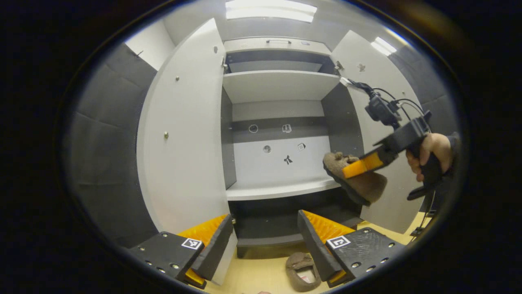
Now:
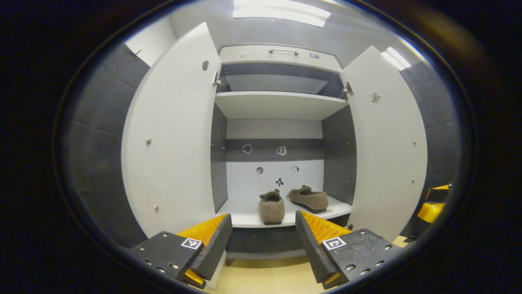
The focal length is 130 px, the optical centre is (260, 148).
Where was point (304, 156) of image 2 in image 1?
[309, 132]
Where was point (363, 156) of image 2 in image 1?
[366, 122]
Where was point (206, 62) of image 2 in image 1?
[215, 47]
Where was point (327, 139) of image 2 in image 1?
[329, 116]
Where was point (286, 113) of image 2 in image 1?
[287, 93]
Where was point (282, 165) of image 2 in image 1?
[289, 143]
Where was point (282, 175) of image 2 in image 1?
[289, 153]
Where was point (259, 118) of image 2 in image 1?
[262, 100]
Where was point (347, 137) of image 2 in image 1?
[348, 109]
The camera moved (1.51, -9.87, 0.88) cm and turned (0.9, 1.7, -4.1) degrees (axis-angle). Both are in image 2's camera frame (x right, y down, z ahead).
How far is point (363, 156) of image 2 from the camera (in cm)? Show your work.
Same point in image 1: (366, 122)
Lens distortion: too large to triangulate
Depth ~ 32.8 cm
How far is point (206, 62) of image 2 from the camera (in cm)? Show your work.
Same point in image 1: (215, 47)
Lens distortion: too large to triangulate
Depth ~ 24.5 cm
